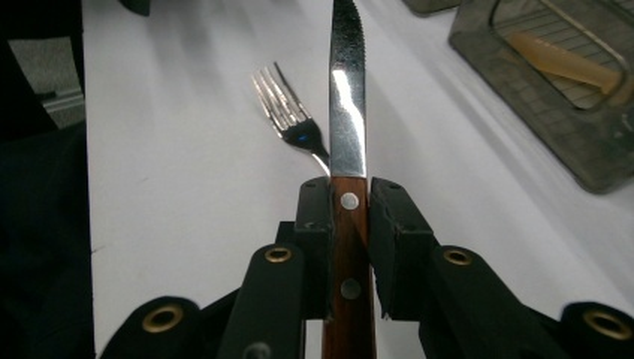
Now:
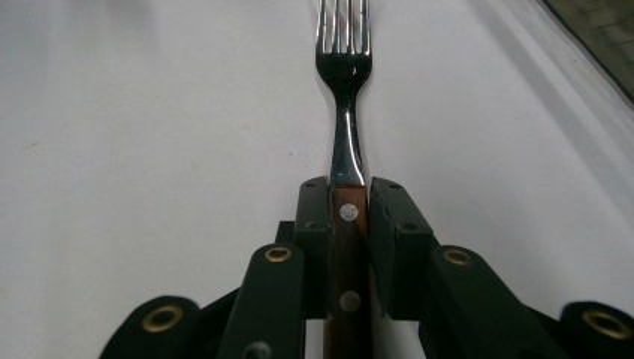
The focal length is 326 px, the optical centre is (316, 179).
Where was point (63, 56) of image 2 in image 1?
[157, 119]
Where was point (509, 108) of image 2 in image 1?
[463, 144]
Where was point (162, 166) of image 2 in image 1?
[237, 190]
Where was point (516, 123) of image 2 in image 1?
[469, 154]
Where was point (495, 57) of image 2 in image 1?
[453, 112]
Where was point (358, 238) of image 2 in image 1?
on the gripper
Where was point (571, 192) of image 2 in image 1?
[506, 195]
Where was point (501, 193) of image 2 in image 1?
[462, 198]
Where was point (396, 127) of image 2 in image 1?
[392, 159]
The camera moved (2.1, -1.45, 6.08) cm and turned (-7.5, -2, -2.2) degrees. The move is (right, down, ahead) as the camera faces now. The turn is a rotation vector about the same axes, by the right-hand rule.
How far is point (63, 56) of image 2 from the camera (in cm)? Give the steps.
Same point in image 1: (157, 119)
Lens distortion: small
Corrected for the turn = (157, 119) rotated by (7.5, 2, 2.2) degrees = (169, 69)
Shift in x = 169 − 63 = 106 px
Pixels from centre = 169 − 316 = -147 px
Depth = (focal length × move right − pixels from centre × move ahead) ÷ shift = (326 × 2.1 − (-147) × 6.08) ÷ 106 = (684.6 − (-893.76)) ÷ 106 = 1578.36 ÷ 106 = 14.9 cm
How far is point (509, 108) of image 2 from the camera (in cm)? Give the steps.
Same point in image 1: (463, 144)
Lens distortion: small
Corrected for the turn = (463, 144) rotated by (7.5, 2, 2.2) degrees = (483, 105)
Shift in x = 483 − 509 = -26 px
Pixels from centre = 483 − 316 = 167 px
Depth = (focal length × move right − pixels from centre × move ahead) ÷ shift = (326 × 2.1 − 167 × 6.08) ÷ (-26) = (684.6 − 1015.36) ÷ (-26) = -330.76 ÷ (-26) = 12.7 cm
